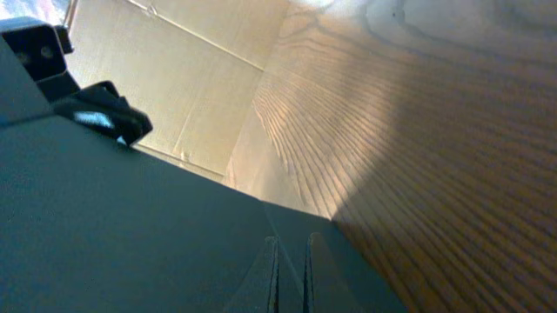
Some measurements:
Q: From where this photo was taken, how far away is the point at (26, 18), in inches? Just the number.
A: 9.1
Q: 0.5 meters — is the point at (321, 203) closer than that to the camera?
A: Yes
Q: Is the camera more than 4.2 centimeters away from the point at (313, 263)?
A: Yes
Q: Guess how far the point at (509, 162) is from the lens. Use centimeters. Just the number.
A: 15.2
